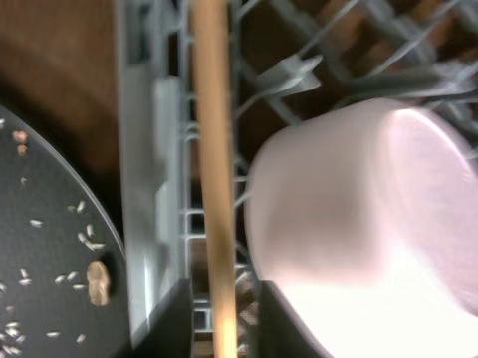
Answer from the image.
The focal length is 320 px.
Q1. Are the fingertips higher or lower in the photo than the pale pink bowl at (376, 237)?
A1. Lower.

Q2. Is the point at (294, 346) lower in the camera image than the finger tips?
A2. Yes.

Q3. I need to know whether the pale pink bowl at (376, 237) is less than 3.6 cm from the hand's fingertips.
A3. No.

